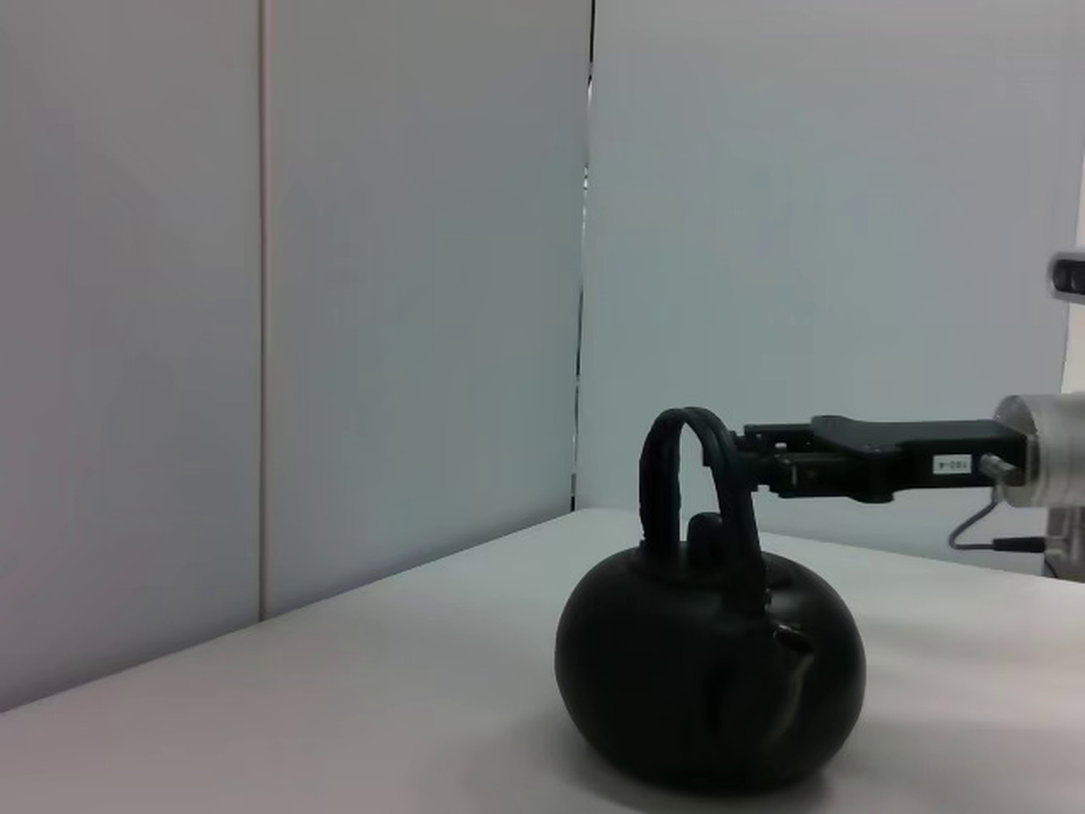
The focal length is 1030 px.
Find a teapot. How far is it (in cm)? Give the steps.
Pixel: (709, 662)
Edge pixels: (567, 706), (787, 559)
Size in the image = √((787 - 567)² + (706 - 559)²) = 265 px
Real size ≈ 11.3 cm
Distance = focal length × real size / size in the image = 1030 × 11.3 / 265 = 43.9 cm
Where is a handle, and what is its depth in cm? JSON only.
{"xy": [736, 541], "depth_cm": 40.7}
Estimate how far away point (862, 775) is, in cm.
44.7
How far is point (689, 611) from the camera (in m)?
0.410
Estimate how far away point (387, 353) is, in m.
0.713
